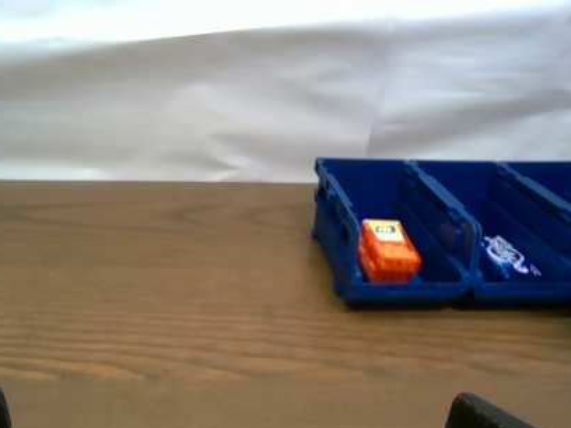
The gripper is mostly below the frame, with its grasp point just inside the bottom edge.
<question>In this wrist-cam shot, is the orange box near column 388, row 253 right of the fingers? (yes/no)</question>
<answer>yes</answer>
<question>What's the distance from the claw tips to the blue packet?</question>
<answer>38.6 centimetres</answer>
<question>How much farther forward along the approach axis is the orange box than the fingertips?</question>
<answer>28.4 centimetres</answer>
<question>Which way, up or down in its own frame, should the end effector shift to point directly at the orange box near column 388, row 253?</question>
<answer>down</answer>
